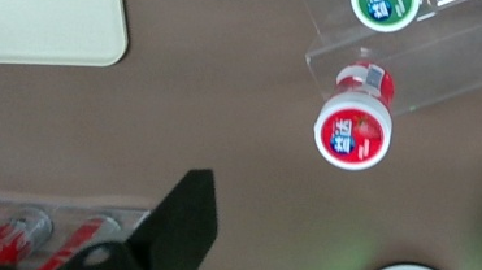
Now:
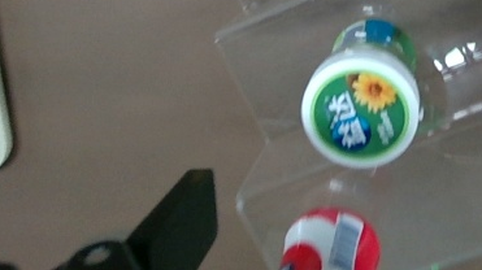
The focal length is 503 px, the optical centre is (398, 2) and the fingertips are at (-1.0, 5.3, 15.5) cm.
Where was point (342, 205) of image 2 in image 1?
[370, 60]
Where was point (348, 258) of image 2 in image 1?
[376, 83]
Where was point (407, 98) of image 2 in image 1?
out of view
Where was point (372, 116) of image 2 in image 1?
out of view
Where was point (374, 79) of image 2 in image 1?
out of view
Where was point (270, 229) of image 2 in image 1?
[327, 75]
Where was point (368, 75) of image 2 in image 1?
out of view
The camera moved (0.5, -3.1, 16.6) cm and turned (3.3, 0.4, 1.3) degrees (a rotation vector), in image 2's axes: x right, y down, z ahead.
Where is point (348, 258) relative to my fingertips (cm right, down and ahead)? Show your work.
Match in image 1: (376, 83)
Lens distortion: small
Without the rotation = (376, 83) rotated by (-3.3, -0.4, -1.3) degrees = (374, 114)
Parallax in y = 114 - 258 = -144 px
Pixels from centre = 114 - 2 = 112 px
Depth = (focal length * move down - pixels from centre * move ahead) / parallax = (503 * (-3.1) - 112 * 16.6) / (-144) = (-1559.3 - 1859.2) / (-144) = -3418.5 / (-144) = 23.7 cm
Right of the camera ≈ -2.4 cm
Down from the camera ≈ 12.2 cm
Offset = (right, down, depth) - fingertips = (-2.4, 12.2, 23.7) - (-1.0, 5.3, 15.5) = (-1.4, 6.9, 8.2) cm
Would the fingertips close on that exact spot? no
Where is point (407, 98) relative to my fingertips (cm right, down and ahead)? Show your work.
Match in image 1: out of view, so can't triangulate
Depth by eye ≈ 22.8 cm
Right of the camera = (x - centre x) * depth / focal length = (407 - 398) * 22.8 / 503 = 0.4 cm
Down from the camera = (y - centre y) * depth / focal length = (98 - 2) * 22.8 / 503 = 4.4 cm
Offset = (right, down, depth) - fingertips = (0.4, 4.4, 22.8) - (-1.0, 5.3, 15.5) = (1.4, -0.9, 7.3) cm
Would the fingertips close on that exact spot? no
